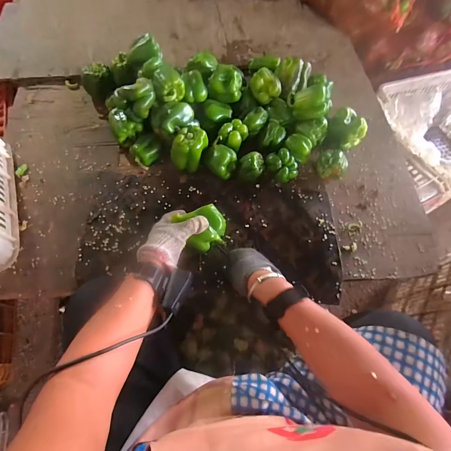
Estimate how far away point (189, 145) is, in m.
0.623
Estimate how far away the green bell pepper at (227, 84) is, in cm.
68.1
